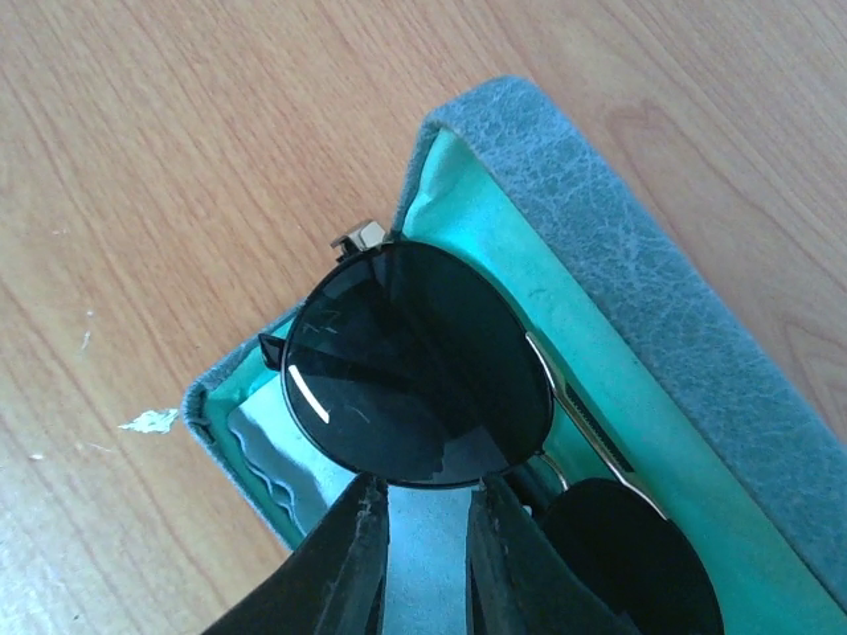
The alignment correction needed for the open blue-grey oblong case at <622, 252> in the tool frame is 27 mm right and 47 mm up.
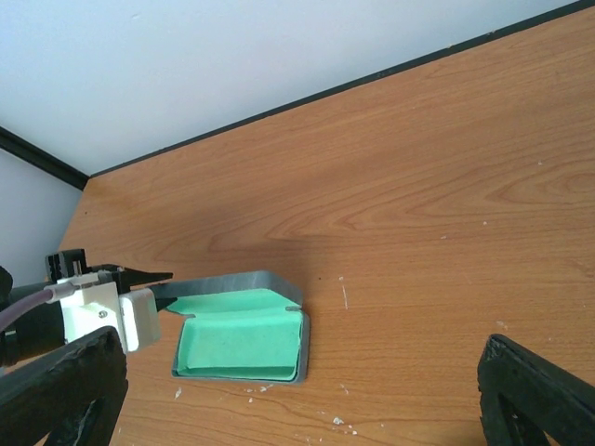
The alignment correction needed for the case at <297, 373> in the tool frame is 3 mm left and 196 mm down.
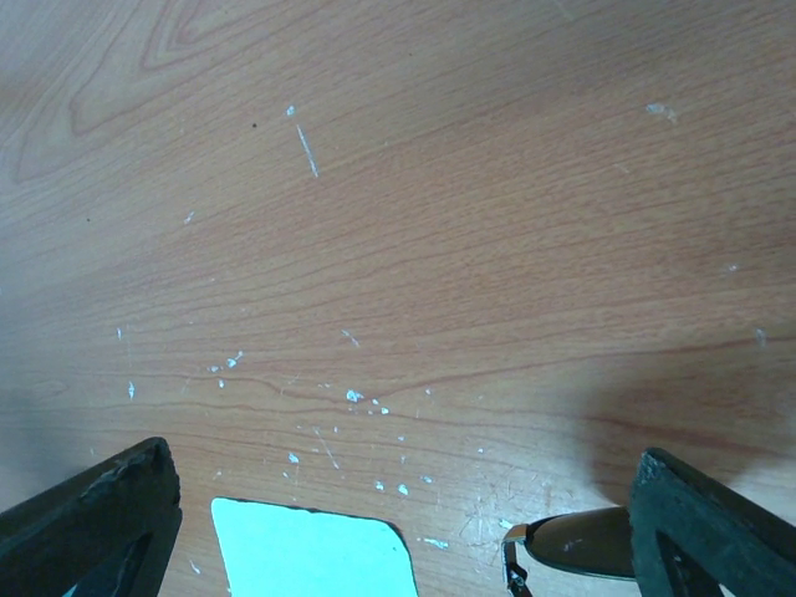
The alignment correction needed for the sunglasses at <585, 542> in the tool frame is 45 mm right and 37 mm down.
